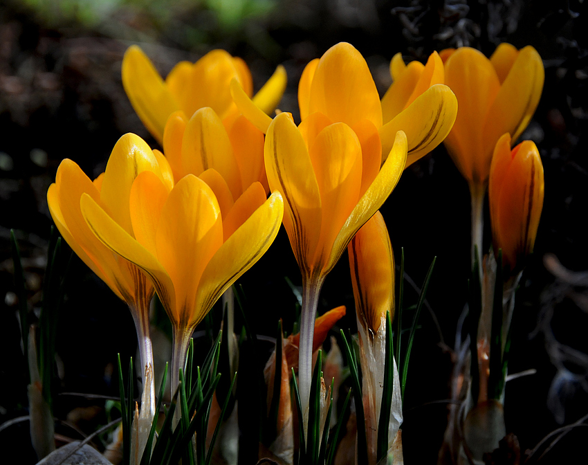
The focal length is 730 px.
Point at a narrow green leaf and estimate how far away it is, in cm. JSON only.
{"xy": [414, 326], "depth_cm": 18.7}
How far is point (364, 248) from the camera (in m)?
0.173
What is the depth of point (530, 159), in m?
0.183
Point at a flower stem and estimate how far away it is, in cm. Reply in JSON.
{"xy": [306, 343], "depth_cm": 17.0}
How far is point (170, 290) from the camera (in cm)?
16.0
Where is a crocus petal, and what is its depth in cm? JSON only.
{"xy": [293, 185], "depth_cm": 15.8}
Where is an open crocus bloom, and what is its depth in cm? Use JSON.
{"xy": [326, 202], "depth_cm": 16.2}
